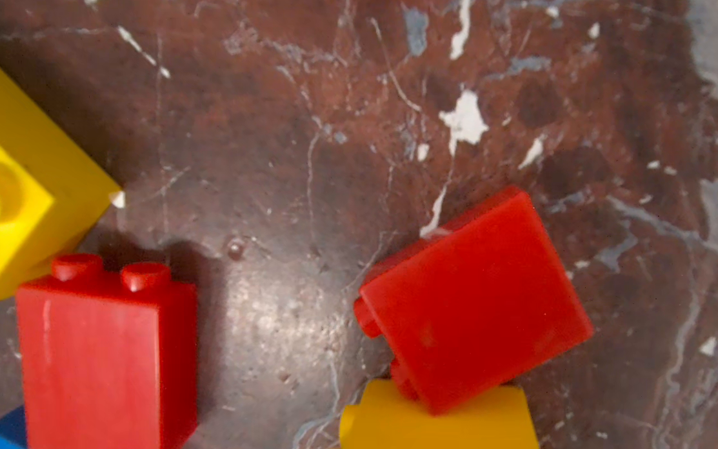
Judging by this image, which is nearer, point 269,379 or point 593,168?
point 593,168

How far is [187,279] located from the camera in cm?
11.4

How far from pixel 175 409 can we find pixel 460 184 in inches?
3.28

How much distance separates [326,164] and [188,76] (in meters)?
0.04

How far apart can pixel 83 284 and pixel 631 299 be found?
0.407 feet

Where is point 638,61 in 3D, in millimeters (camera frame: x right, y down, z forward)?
(59, -32, 86)

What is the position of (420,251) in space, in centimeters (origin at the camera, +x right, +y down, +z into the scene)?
(1.3, 0.5, 8.6)

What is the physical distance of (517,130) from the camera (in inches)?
3.67

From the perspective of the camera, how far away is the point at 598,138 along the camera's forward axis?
0.09m

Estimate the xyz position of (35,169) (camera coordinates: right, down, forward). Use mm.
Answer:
(-63, -10, 98)

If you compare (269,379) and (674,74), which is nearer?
(674,74)

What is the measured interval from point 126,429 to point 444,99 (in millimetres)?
99

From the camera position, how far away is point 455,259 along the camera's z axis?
0.08 meters

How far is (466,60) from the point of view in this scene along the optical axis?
9.3 centimetres

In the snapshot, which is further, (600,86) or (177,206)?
(177,206)

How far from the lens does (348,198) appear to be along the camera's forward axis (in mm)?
103

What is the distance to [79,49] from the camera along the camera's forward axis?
110 millimetres

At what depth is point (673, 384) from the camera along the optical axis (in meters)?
0.10

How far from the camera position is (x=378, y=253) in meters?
0.10

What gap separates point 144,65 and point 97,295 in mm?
48

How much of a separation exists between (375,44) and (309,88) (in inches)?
0.68
